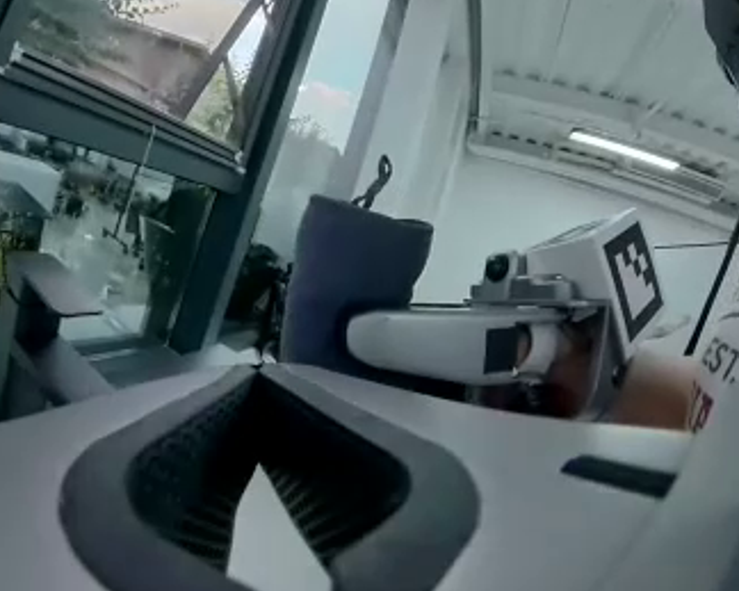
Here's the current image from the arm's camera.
I need to know which of the point at (372,49) and the point at (44,169) is farther from the camera. Answer: The point at (372,49) sits farther back.
Find the depth of the spot at (37,322). I need it in meters. Round it. Answer: Roughly 0.2 metres from the viewpoint.
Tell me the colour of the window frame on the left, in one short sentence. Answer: The window frame is dark grey.
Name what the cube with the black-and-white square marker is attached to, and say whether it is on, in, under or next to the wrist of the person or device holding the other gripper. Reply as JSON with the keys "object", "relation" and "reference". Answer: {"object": "cube with the black-and-white marker", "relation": "on", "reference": "the other hand-held gripper"}
At what distance from the camera does the point at (359,76) appear (meters)? Round it. Answer: That's 1.5 metres.
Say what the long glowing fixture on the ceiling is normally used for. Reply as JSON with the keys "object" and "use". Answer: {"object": "ceiling light", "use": "lighting the room"}
